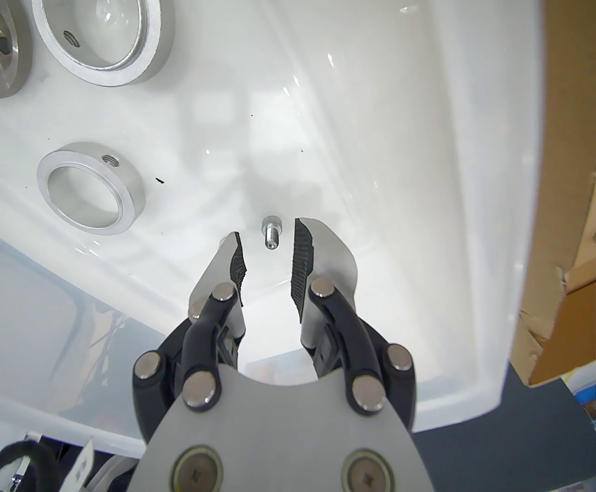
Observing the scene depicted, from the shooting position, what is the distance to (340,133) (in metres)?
0.109

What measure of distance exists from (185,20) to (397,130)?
10.3cm

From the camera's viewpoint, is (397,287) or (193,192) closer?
(193,192)

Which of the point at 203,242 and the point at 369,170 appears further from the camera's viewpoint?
the point at 203,242

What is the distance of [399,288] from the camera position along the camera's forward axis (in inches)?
7.32

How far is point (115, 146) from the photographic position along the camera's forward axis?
0.110 metres

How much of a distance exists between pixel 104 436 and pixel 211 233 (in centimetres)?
13.0

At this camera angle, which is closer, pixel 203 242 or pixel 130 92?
pixel 130 92

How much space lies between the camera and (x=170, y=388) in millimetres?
63

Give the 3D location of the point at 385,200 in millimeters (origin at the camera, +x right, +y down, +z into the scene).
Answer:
(59, -22, 133)

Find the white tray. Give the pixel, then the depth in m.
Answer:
(396, 140), 0.112 m

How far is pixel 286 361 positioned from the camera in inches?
10.52

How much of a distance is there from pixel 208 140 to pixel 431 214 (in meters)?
0.139

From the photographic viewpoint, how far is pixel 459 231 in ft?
0.492

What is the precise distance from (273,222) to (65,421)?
0.499 feet

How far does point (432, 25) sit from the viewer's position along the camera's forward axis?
0.083 metres

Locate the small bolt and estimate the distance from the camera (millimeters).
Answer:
(268, 231), 134 millimeters

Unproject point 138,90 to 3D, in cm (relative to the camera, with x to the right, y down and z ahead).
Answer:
(-6.5, -6.5, 9.5)

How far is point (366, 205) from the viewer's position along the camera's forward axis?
0.444 feet
